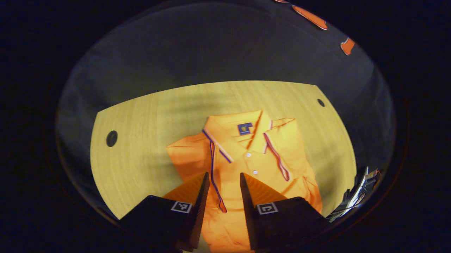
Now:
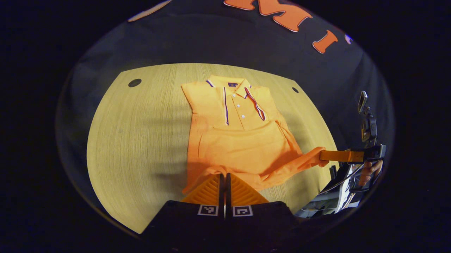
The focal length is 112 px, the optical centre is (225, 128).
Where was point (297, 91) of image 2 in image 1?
[323, 104]
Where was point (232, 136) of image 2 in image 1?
hidden
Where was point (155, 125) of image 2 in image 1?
hidden
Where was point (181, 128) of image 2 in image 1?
hidden
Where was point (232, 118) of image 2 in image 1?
hidden
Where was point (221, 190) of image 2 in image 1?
on the gripper
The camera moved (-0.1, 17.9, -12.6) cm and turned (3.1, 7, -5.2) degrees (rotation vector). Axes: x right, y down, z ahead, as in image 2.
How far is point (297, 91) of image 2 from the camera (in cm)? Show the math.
Match in image 1: (323, 104)
Lens distortion: too large to triangulate
Depth ≈ 56.4 cm
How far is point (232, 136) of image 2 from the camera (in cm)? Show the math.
Match in image 1: hidden, so can't triangulate
Depth ≈ 29.2 cm
